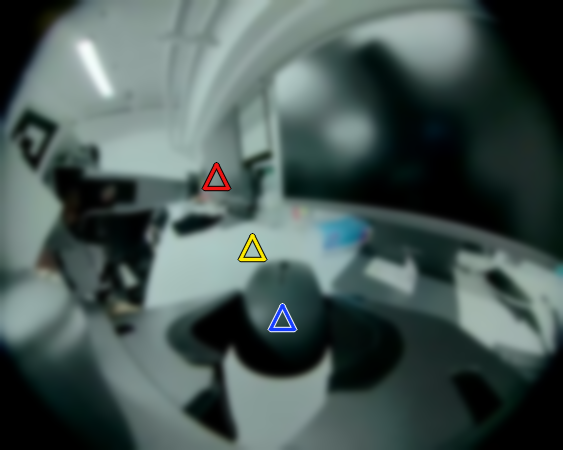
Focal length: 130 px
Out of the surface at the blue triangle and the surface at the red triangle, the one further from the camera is the surface at the red triangle.
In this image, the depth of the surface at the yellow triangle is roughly 14.5 inches.
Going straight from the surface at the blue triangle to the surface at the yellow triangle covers 12.0 inches.
